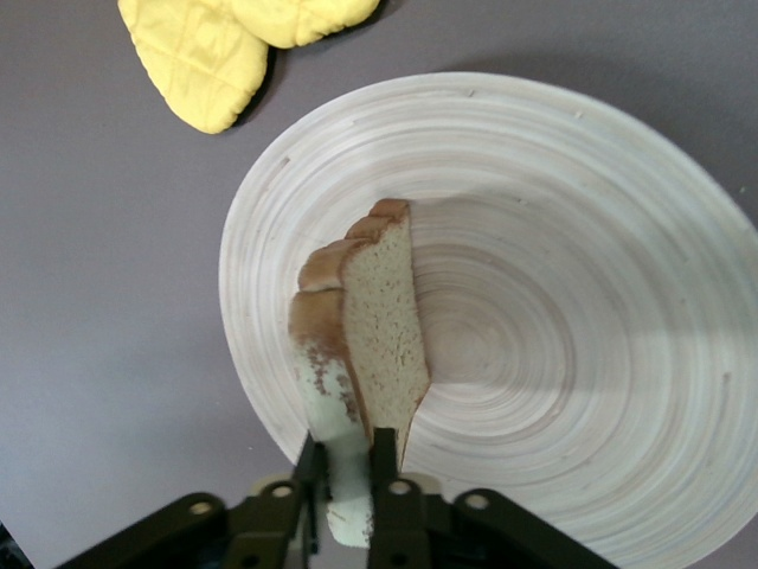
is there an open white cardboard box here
Nope
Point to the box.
No box in view
